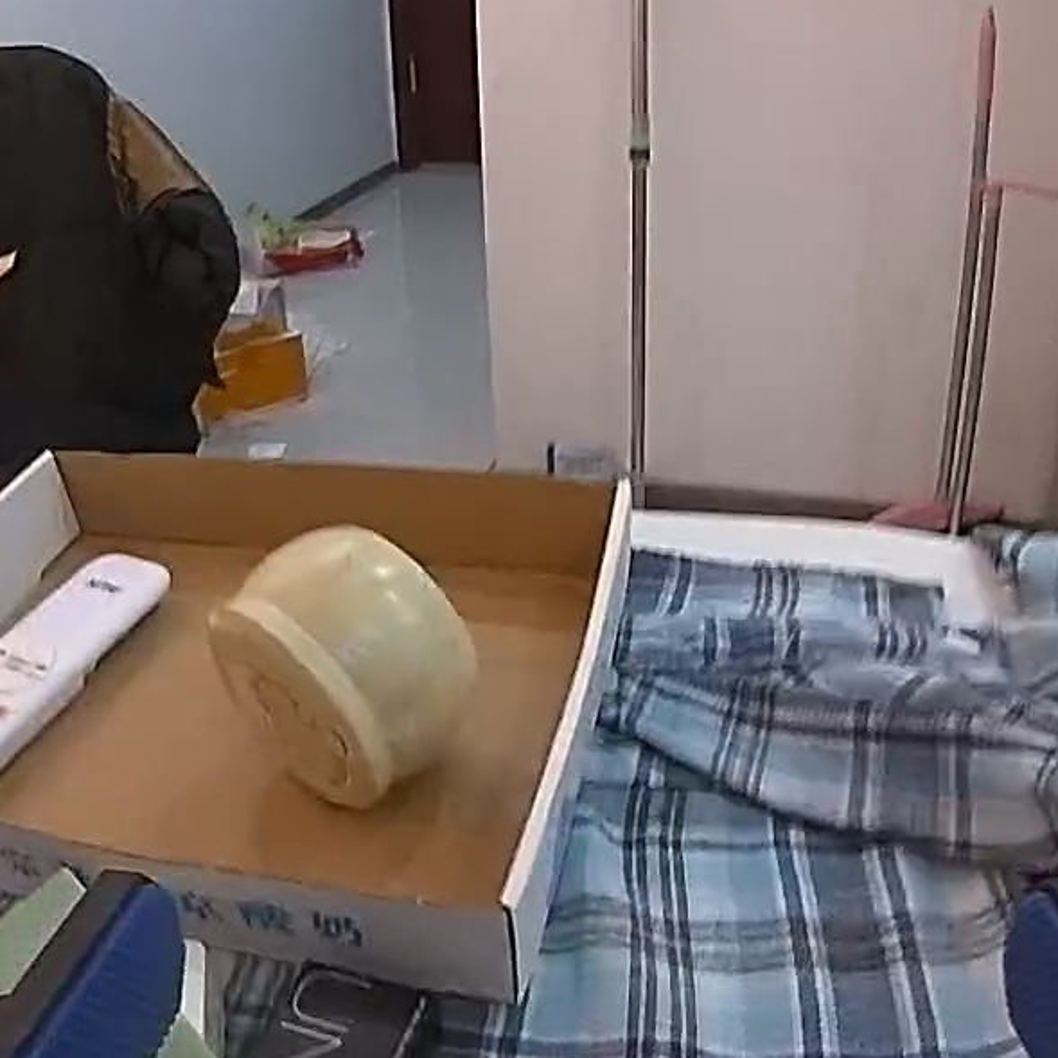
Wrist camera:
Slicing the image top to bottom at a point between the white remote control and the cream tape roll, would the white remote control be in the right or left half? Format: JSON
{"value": "left"}
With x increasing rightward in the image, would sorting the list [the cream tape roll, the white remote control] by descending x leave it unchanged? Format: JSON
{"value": "yes"}
